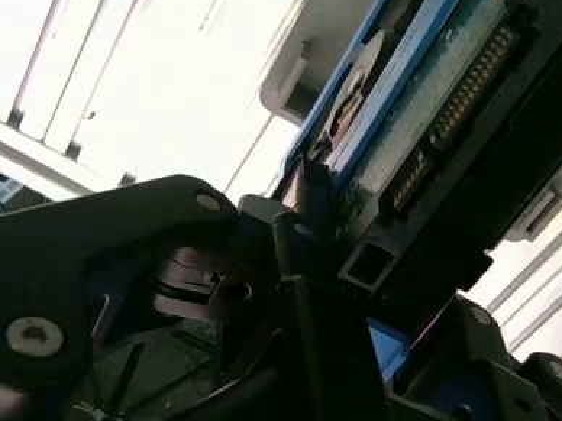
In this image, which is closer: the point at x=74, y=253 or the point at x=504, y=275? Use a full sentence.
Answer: Measured from the camera, the closer of the point at x=74, y=253 and the point at x=504, y=275 is the point at x=74, y=253.
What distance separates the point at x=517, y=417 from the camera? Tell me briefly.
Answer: The point at x=517, y=417 is at a depth of 0.086m.
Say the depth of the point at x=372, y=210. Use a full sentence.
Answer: The picture puts the point at x=372, y=210 at a depth of 0.112m.
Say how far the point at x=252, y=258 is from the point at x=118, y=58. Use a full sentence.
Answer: The straight-line distance between the point at x=252, y=258 and the point at x=118, y=58 is 0.294m.
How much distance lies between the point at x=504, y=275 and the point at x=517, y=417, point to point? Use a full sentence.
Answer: The actual distance between the point at x=504, y=275 and the point at x=517, y=417 is close to 0.357m.
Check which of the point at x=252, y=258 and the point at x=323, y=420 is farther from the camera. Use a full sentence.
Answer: Comparing the point at x=252, y=258 with the point at x=323, y=420, the object at greater depth is the point at x=252, y=258.
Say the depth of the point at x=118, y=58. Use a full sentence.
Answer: The z-distance from the camera to the point at x=118, y=58 is 0.371m.
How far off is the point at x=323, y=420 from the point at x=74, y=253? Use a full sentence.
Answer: Measured in 3D, the distance from the point at x=74, y=253 to the point at x=323, y=420 is 0.043m.
